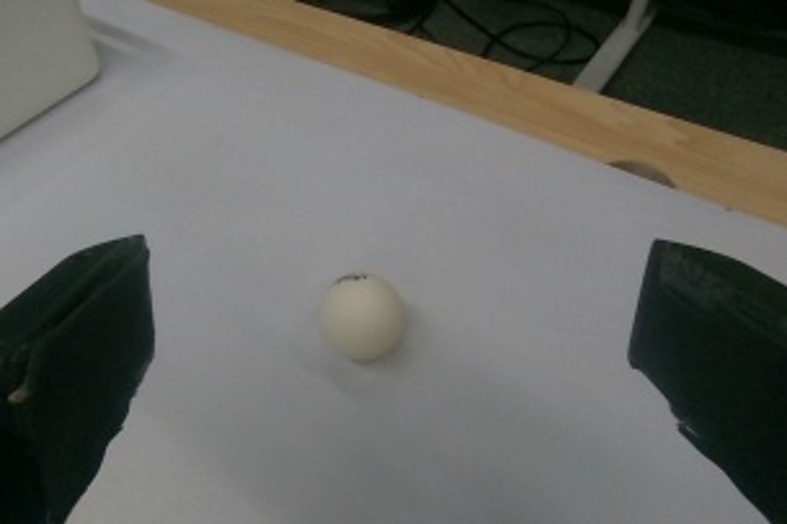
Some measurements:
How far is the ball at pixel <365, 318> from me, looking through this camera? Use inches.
9.7 inches

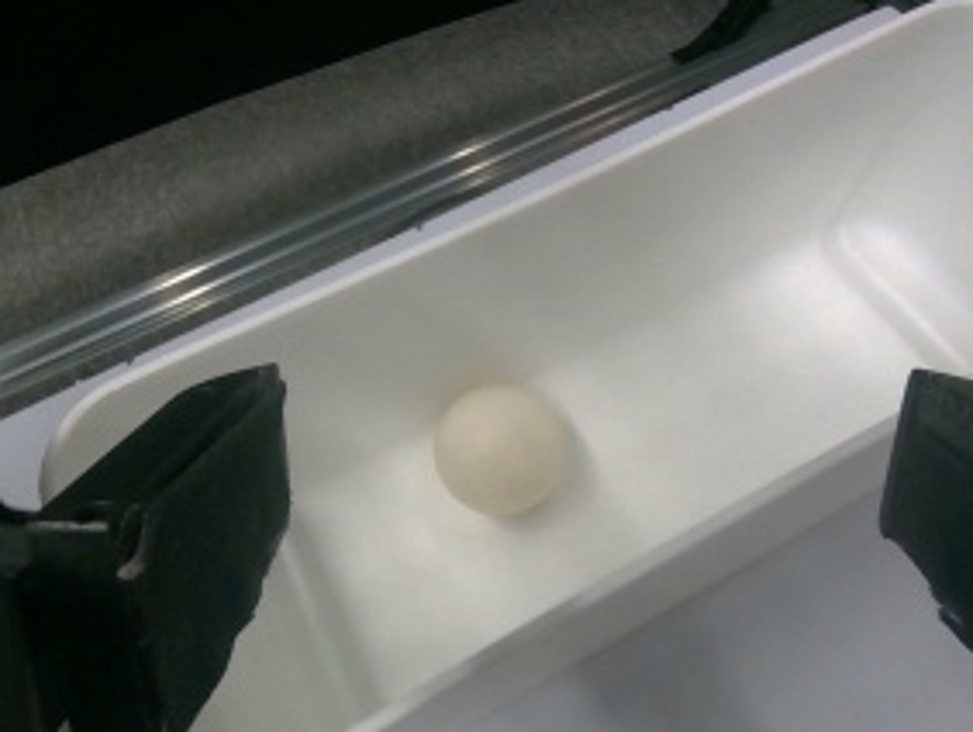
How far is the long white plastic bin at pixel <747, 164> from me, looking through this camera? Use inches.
9.0 inches

